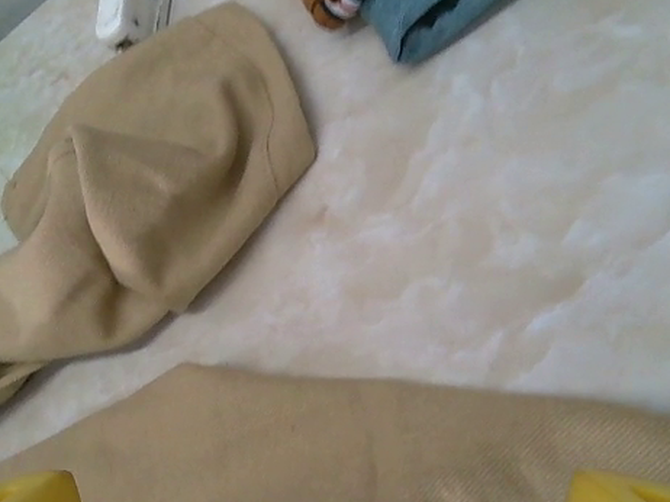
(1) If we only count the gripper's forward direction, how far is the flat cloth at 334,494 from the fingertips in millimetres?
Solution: 81
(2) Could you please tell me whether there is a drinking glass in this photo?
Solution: No, there is no drinking glass in view.
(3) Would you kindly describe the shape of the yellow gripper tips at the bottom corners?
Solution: The visible parts look like blunt tips with slightly rounded edges.
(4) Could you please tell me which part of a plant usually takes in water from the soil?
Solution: The roots
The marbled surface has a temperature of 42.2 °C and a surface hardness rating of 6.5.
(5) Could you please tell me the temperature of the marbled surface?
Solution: 42.2 °C
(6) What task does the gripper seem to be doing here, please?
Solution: It seems to be handling or sorting fabric items, perhaps in order to fold or tidy them.
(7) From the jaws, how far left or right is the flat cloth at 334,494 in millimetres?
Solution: right by 5
